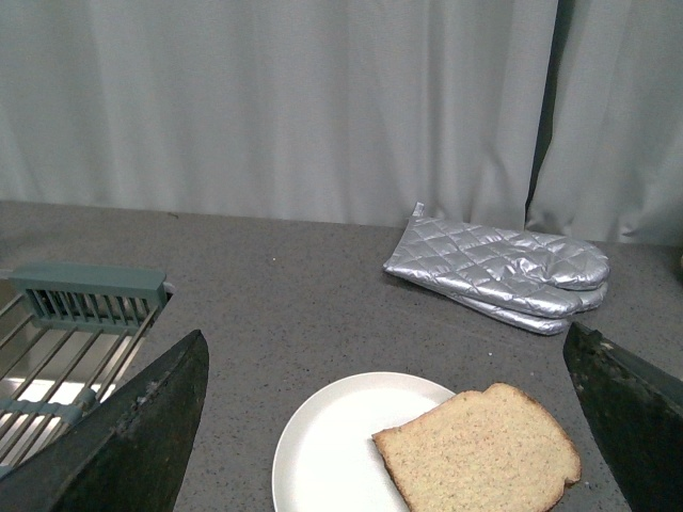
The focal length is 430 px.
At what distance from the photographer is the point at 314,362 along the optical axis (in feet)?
1.430

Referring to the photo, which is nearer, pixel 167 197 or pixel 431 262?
pixel 431 262

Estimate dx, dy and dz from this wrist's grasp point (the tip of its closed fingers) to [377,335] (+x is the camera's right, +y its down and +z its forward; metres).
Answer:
(0.030, 0.062, 0.369)

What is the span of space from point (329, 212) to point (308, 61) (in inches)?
8.54

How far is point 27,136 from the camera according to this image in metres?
0.625

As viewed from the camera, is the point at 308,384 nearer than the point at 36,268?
Yes

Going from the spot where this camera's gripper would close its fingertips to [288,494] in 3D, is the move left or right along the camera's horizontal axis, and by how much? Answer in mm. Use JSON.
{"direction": "left", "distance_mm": 49}

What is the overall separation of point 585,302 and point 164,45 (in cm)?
60.6

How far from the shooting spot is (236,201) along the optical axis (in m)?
0.662

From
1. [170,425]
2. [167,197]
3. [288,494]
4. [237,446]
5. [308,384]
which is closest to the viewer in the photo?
[170,425]

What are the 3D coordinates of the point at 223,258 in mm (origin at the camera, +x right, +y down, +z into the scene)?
(-160, -6, 581)

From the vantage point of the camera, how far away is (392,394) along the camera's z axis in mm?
398

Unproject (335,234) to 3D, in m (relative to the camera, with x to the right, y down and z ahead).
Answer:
(-0.008, -0.043, 0.642)

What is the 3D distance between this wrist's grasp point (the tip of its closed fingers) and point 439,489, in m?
0.262

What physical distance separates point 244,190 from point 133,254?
183mm

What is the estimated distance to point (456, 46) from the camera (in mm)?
522

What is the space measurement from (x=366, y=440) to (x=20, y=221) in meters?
0.621

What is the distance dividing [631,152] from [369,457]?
0.549 metres

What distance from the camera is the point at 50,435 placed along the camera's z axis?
0.386m

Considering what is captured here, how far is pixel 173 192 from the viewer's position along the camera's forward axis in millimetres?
662

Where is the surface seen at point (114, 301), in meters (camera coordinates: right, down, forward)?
(-0.280, 0.048, 0.524)

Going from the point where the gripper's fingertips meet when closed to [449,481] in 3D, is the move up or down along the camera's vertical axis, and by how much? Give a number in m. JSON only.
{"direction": "down", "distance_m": 0.144}

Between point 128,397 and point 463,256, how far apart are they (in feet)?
1.660

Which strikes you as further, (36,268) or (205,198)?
(205,198)

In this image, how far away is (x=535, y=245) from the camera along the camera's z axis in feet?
1.836

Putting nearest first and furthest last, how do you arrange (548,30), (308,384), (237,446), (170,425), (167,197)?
(170,425) < (237,446) < (308,384) < (548,30) < (167,197)

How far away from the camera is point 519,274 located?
1.698ft
